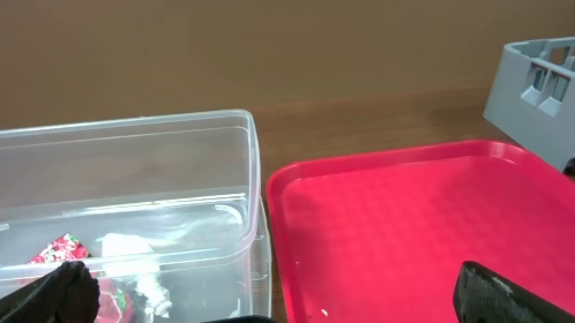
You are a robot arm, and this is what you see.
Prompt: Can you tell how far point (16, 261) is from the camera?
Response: 338 mm.

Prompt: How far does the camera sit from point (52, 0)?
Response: 497 mm.

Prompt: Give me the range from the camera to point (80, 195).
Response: 391 mm.

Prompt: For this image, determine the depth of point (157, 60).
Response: 560 mm.

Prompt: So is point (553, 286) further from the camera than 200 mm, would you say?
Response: Yes.

